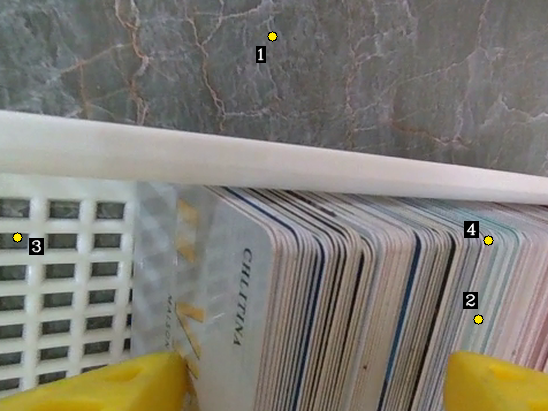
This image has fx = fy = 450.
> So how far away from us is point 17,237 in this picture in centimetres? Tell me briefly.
Estimated at 10.3 cm.
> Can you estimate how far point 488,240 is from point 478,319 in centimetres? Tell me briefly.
Around 2.0 cm.
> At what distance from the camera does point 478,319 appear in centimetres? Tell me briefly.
Roughly 9.7 cm from the viewpoint.
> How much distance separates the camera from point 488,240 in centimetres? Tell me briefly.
9.0 cm, roughly.
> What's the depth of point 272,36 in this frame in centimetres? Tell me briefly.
Approximately 11.3 cm.
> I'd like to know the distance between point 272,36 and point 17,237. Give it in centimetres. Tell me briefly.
Somewhere around 7.5 cm.
